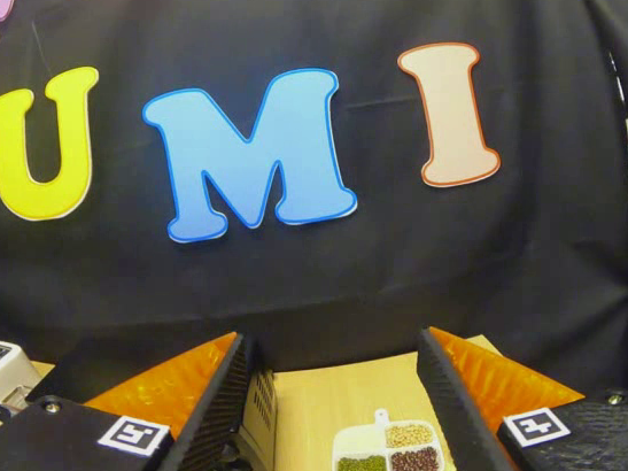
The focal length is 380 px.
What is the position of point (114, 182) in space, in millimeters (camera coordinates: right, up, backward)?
(-367, 99, -599)

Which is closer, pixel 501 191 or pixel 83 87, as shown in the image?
pixel 83 87

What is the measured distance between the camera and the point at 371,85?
0.61 m

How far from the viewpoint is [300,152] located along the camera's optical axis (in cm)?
62.3

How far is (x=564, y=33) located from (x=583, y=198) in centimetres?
41.5

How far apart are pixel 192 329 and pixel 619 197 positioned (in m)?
0.96

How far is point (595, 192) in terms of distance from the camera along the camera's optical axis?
2.072 ft

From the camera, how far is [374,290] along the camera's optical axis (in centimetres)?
69.0

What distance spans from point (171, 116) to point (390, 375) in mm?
670

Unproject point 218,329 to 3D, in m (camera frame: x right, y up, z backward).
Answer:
(-0.183, -0.211, -0.682)

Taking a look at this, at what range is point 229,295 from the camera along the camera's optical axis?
26.38 inches

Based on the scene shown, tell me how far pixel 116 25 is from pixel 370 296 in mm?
772

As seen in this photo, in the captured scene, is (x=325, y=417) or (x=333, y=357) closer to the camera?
(x=325, y=417)

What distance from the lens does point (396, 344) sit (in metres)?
0.71

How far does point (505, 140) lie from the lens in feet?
2.12

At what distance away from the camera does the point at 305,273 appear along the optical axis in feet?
2.21

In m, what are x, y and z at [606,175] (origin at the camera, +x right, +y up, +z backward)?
(0.643, 0.121, -0.612)

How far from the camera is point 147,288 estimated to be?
0.65 meters

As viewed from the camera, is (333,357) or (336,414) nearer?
(336,414)

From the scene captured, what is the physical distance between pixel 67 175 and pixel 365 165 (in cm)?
57.1

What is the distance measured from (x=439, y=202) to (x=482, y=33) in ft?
1.35
